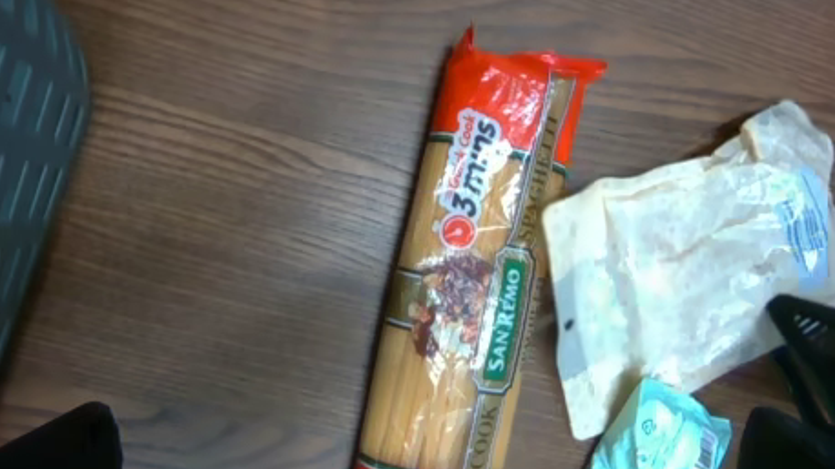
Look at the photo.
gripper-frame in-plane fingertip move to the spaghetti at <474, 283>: Right: 2.9 cm, then down: 9.6 cm.
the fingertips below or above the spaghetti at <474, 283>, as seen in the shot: Below.
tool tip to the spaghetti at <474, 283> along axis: 20.4 cm.
